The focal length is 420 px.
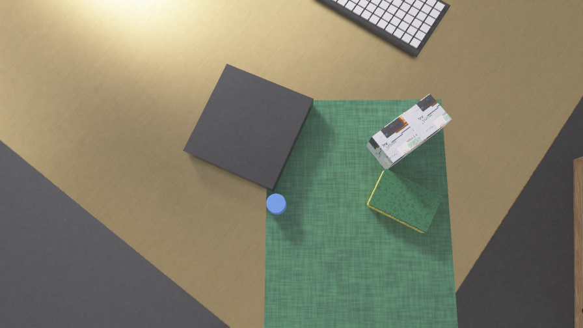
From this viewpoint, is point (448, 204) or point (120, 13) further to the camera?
point (120, 13)

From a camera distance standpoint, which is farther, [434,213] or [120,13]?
[120,13]

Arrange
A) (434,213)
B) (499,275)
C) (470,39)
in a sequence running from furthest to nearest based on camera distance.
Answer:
(499,275), (470,39), (434,213)

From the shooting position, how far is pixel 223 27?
86.8cm

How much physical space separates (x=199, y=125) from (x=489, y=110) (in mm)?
562

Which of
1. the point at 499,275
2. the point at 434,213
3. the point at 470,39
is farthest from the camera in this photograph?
the point at 499,275

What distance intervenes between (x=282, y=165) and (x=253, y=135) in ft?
0.266

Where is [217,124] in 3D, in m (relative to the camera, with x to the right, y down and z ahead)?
(-0.140, -0.075, 0.788)

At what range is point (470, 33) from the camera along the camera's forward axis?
0.844m

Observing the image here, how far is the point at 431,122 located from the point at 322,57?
0.257 m

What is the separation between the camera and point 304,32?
2.817ft

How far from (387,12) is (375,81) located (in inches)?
5.82

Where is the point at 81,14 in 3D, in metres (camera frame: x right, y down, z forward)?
(-0.449, -0.319, 0.886)

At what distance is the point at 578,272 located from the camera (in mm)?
1629

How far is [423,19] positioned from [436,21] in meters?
0.027

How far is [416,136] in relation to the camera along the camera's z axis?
2.399 feet

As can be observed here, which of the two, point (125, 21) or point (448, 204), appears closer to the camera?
point (448, 204)

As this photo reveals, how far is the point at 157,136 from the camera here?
824mm

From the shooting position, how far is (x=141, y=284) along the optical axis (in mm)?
1691

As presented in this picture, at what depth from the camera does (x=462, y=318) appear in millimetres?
1619

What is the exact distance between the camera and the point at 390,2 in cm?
84.7

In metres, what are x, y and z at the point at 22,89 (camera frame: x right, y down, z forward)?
(-0.554, -0.154, 0.856)

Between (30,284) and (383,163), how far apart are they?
1.632 metres
